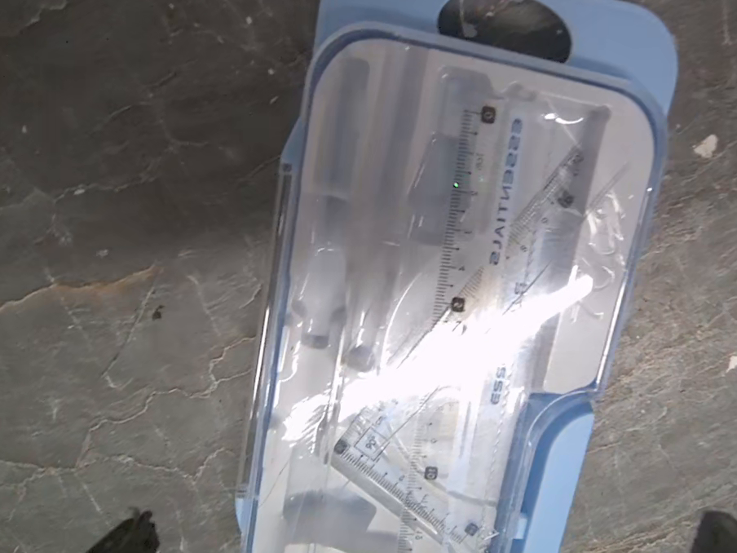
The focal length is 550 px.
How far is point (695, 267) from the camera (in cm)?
18.5
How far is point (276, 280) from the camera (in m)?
0.160
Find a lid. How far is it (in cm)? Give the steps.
Location: (471, 165)
Edge pixels: (269, 313), (595, 390)
Size in the image = √((595 − 269)² + (390 − 313)²) = 335 px
Actual size ≈ 10.2 cm
Distance = focal length × actual size ÷ size in the image = 550 × 10.2 ÷ 335 = 16.7 cm
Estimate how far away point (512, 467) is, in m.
0.173
